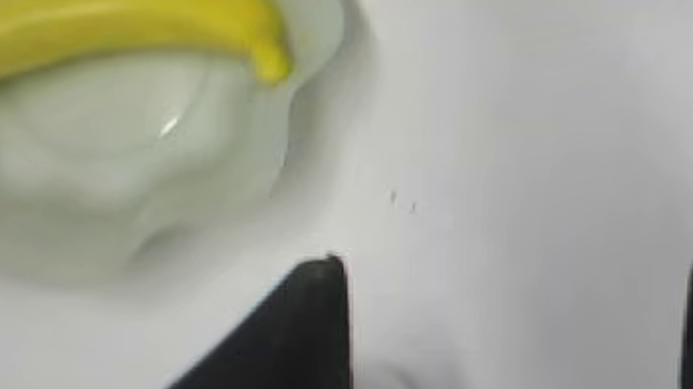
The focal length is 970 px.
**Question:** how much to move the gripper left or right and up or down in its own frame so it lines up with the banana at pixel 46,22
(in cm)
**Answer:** Move the gripper 18.6 centimetres to the left and 5.0 centimetres down.

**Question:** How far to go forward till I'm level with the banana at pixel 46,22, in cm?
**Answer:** Approximately 27.8 centimetres.

